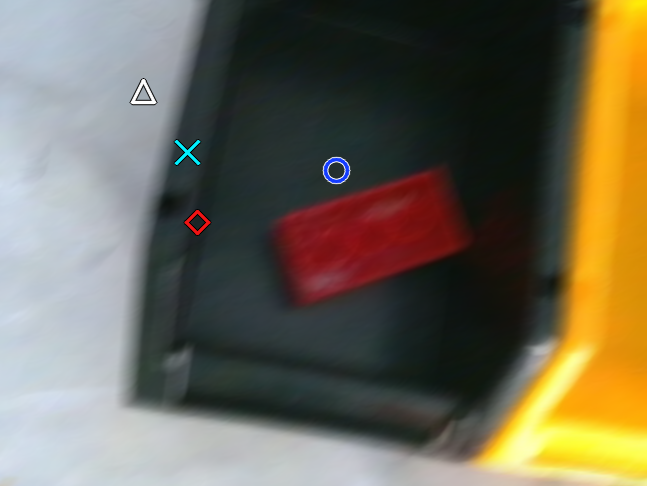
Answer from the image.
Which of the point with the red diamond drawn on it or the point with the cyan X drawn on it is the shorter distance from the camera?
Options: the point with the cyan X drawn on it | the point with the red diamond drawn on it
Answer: the point with the cyan X drawn on it
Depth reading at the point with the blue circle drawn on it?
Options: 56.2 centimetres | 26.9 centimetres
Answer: 26.9 centimetres
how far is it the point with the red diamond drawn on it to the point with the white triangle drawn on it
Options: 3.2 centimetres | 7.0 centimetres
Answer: 7.0 centimetres
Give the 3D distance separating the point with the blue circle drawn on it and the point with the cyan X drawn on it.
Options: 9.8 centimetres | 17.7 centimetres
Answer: 9.8 centimetres
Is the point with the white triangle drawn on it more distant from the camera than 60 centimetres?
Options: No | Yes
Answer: No
